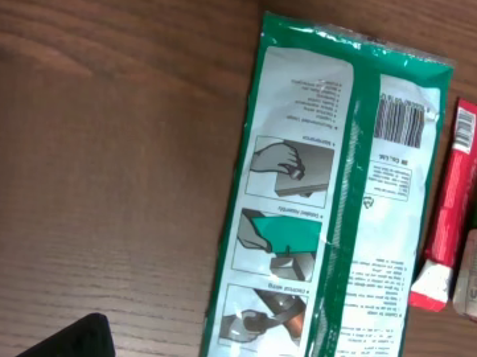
### Would a small move of the gripper to the camera's left take it farther from the barcode @ (401, 113)?
Yes.

### Were the photo printed and hung upside down on a wall, which of the barcode @ (401, 113) or the packet @ (301, 347) would be seen nearer the floor?
The barcode.

### Scanning the gripper right-to-left across the camera view, does it line up with the barcode @ (401, 113) after or before crossing where it is now?
Before.

### A horizontal line sweeps up the photo from the bottom edge. Which of the packet @ (301, 347) or the barcode @ (401, 113) does it touch first?
The packet.

